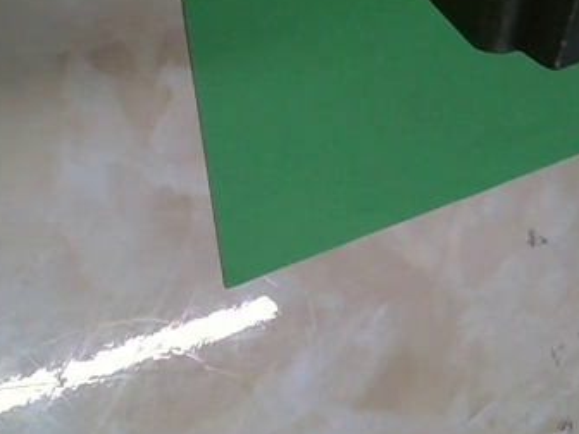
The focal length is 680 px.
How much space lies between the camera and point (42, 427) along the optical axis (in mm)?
152

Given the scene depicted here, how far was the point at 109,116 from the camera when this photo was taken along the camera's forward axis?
0.147 m

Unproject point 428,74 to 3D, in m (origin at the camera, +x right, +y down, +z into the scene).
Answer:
(0.041, -0.042, 0.203)

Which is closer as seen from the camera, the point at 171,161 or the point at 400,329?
the point at 171,161

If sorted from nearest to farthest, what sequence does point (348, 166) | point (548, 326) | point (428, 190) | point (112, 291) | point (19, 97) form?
point (19, 97) < point (112, 291) < point (348, 166) < point (428, 190) < point (548, 326)

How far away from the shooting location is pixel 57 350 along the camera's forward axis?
151 millimetres

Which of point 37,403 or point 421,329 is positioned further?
point 421,329

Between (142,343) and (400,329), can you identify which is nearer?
(142,343)

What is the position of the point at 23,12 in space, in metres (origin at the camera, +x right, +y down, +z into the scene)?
(-0.053, -0.041, 0.132)

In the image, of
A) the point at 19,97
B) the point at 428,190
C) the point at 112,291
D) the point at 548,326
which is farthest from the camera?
the point at 548,326

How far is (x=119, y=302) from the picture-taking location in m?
0.157

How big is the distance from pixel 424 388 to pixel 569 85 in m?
0.119

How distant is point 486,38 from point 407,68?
62 millimetres

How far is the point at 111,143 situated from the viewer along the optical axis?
0.487 feet

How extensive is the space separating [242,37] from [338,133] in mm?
40

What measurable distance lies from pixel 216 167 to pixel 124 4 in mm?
44

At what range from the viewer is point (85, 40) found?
14.1 centimetres

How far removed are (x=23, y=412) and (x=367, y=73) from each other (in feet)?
0.404

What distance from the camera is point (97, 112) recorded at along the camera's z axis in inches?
5.72

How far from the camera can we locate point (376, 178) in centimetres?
19.8

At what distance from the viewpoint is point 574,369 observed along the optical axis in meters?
0.287

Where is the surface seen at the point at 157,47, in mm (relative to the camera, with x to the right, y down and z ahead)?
(-30, -38, 151)

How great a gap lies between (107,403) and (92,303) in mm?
26
